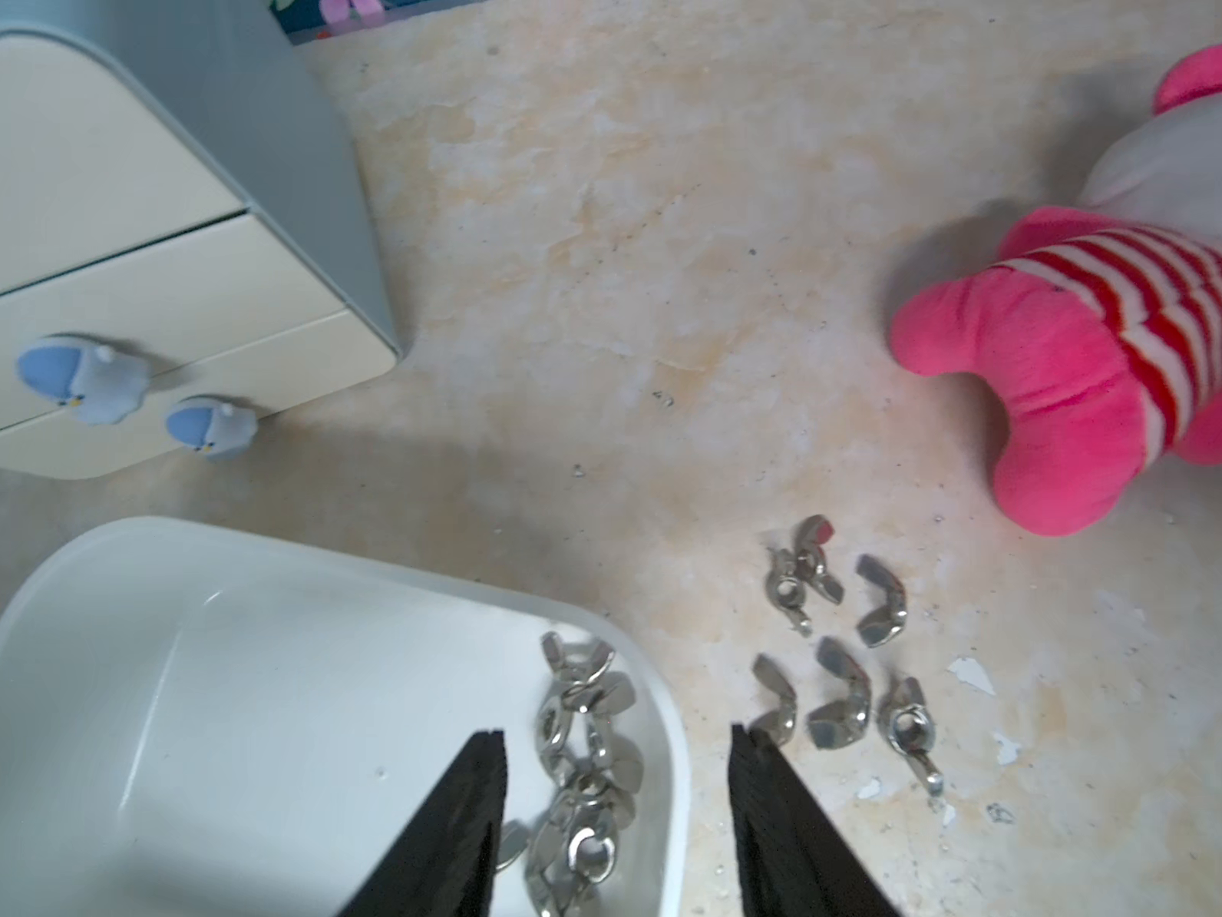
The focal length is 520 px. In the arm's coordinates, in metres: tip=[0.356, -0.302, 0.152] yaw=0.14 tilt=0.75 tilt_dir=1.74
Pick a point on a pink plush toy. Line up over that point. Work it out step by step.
Pink plush toy: pixel (1214, 270)
Going straight down, the gripper lands at: (641, 678)
Error right in the picture: about 0.197 m
Error up in the picture: about 0.127 m
Picture right, in the arm's axes = (cos(yaw), sin(yaw)) = (cos(0.14), sin(0.14)) = (0.990, 0.140)
Picture up, in the arm's axes = (-sin(yaw), cos(yaw)) = (-0.140, 0.990)
Move = error right * picture right + error up * picture up = 0.197 * (0.990, 0.140) + 0.127 * (-0.140, 0.990) = (0.177, 0.153) m
New position = tip + move = (0.356, -0.302) + (0.177, 0.153) = (0.533, -0.149) m
Length of the move = sqrt(0.177^2 + 0.153^2) = 0.234 m
Already lined up (within 0.02 m)? 0.234 >= 0.02, so no
